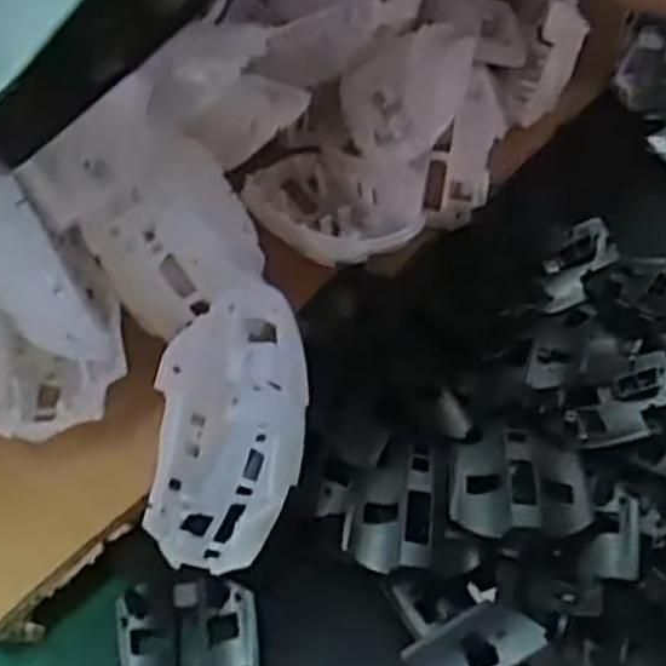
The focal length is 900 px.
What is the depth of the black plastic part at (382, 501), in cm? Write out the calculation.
Edge pixels: (390, 445), (390, 573)
True size ~ 5.0 cm
Size in the image = 573 - 445 = 128 px
Depth = focal length * true size / size in the image = 900 * 5.0 / 128 = 35.2 cm
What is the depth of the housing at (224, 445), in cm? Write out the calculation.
Edge pixels: (243, 283), (217, 575)
True size ~ 12.0 cm
Size in the image = sqrt((243 - 217)**2 + (575 - 283)**2) = 293 px
Depth = focal length * true size / size in the image = 900 * 12.0 / 293 = 36.9 cm
